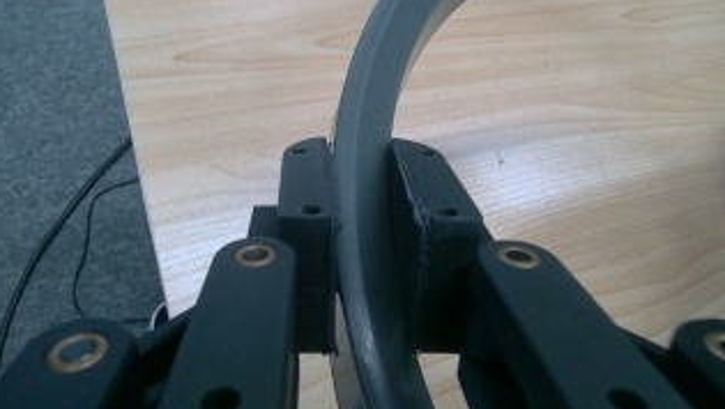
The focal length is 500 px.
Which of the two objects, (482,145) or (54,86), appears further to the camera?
(54,86)

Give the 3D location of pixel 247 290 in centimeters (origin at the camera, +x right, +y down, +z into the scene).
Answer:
(-1.6, 1.2, 6.7)

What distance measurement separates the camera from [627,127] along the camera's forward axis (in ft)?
1.018

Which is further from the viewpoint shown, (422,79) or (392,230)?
(422,79)

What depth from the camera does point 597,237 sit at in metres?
0.275

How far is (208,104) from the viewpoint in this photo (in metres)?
0.240

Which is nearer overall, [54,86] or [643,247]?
[643,247]

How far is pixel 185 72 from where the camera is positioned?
0.795ft

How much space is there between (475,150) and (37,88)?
870 mm

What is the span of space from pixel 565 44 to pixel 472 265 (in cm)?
28.7

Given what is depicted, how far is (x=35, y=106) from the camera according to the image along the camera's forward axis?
0.829 metres

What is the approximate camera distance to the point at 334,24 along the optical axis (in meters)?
0.278

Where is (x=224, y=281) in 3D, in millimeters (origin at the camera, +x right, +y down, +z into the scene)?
(-19, 11, 69)

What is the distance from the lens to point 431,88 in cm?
28.0

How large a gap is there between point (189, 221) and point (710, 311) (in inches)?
10.78

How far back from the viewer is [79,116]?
845mm

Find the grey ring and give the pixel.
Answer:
[383,109]

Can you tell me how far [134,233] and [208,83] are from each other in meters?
0.646
